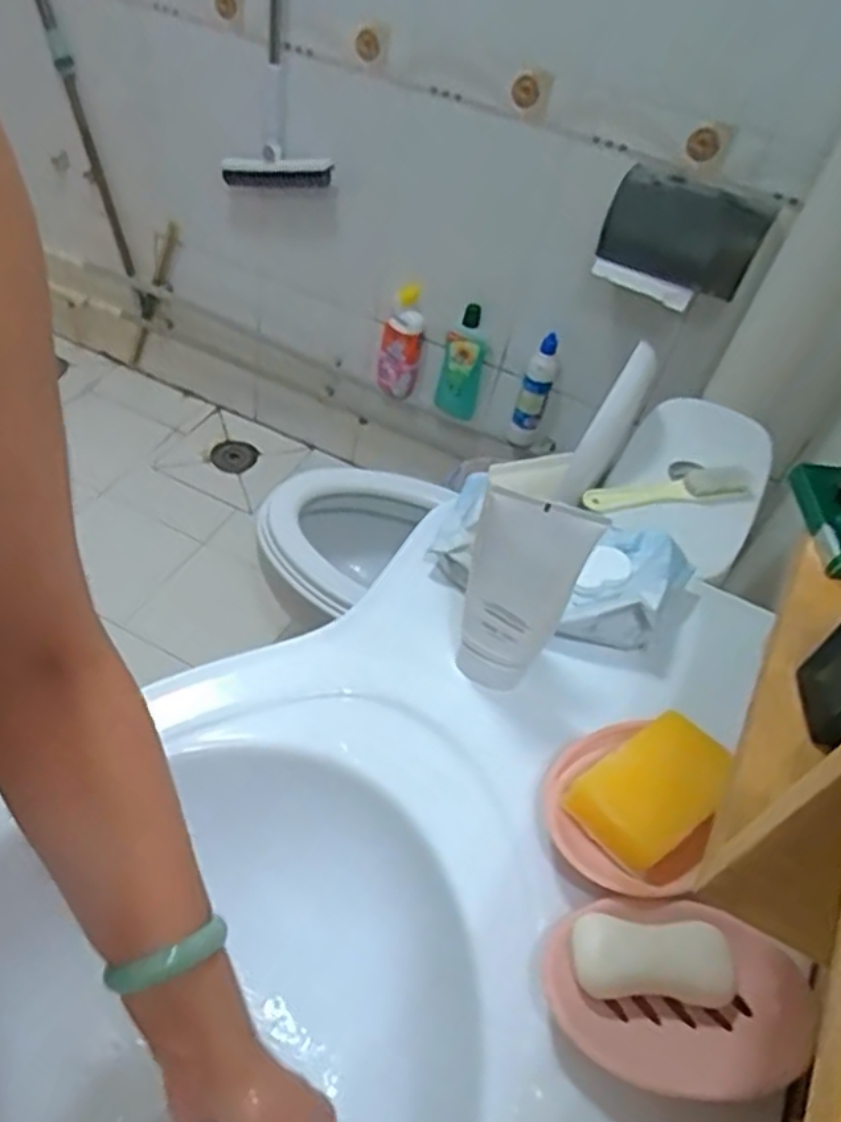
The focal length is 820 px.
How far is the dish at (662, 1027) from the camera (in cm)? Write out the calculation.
Edge pixels: (545, 1000), (815, 1000)
True size ≈ 16.0 cm
Apparent size = 815 - 545 = 270 px
Distance = focal length × true size / apparent size = 820 × 16.0 / 270 = 48.6 cm
